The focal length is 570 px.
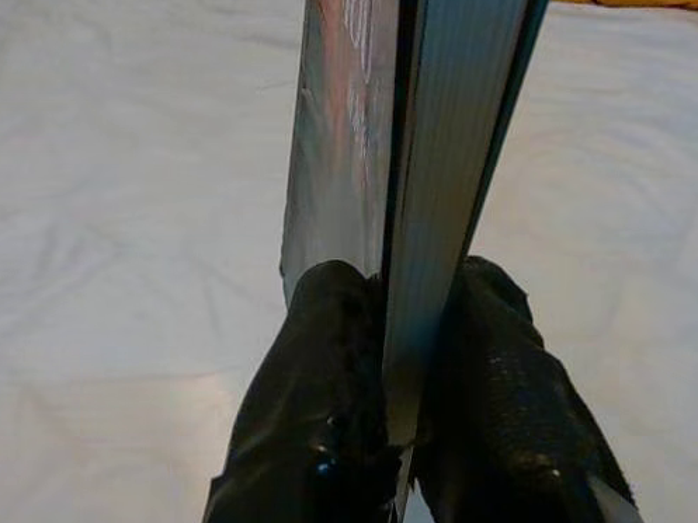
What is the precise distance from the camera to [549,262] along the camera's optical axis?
33.1 centimetres

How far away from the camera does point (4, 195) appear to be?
400 mm

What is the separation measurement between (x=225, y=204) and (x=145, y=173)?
3.03 inches

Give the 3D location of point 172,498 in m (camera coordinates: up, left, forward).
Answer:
(-0.100, 0.074, 0.244)

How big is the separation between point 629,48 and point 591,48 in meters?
0.034

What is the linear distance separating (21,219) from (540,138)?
0.372 m

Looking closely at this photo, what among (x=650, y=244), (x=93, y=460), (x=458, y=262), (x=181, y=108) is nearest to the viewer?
(x=458, y=262)

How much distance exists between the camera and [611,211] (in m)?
0.361

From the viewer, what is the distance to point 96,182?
0.408 meters

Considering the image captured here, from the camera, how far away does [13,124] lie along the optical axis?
0.476m

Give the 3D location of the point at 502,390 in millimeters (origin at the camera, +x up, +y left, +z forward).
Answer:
(-14, -17, 63)

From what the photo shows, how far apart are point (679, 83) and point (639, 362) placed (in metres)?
0.305

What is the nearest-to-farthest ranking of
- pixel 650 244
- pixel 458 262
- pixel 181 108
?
pixel 458 262
pixel 650 244
pixel 181 108

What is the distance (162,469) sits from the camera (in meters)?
0.254

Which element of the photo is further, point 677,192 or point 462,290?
point 677,192

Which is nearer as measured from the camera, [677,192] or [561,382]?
[561,382]

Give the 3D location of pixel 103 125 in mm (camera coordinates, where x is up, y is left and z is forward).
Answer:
(114, 205, 468)

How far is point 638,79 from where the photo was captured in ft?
1.563

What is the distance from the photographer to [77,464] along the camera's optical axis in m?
0.256

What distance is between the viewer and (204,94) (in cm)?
49.8

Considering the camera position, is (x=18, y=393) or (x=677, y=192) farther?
(x=677, y=192)

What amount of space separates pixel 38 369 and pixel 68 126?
0.839 feet

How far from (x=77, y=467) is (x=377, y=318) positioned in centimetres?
23.6
